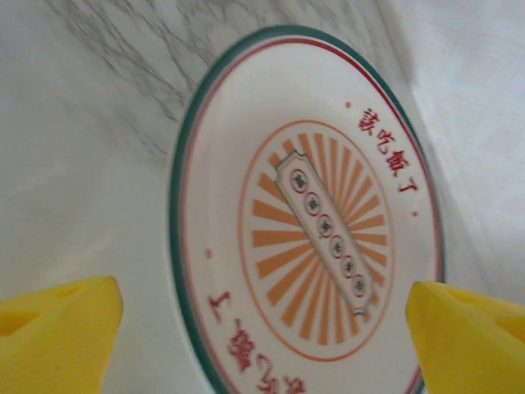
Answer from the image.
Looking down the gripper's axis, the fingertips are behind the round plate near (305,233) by 65mm.
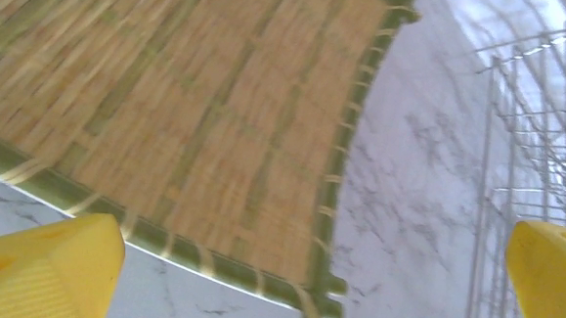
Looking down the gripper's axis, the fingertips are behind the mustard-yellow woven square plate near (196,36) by 103mm.
